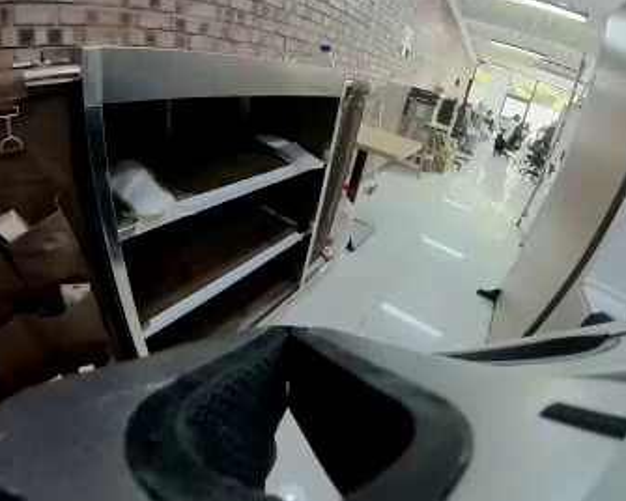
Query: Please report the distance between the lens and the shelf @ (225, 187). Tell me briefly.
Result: Roughly 65 centimetres from the viewpoint.
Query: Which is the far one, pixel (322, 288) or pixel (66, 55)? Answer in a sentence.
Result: I think pixel (322, 288).
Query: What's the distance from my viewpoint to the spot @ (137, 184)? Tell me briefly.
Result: Close to 52 centimetres.
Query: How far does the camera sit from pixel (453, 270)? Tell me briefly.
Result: Roughly 206 centimetres from the viewpoint.
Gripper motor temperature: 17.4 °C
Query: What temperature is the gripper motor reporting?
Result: 17.4 °C
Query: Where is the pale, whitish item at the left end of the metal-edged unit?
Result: It is on the upper shelf of the unit.
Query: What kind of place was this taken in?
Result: An office or workshop-like indoor space
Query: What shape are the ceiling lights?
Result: Long and straight, like strips
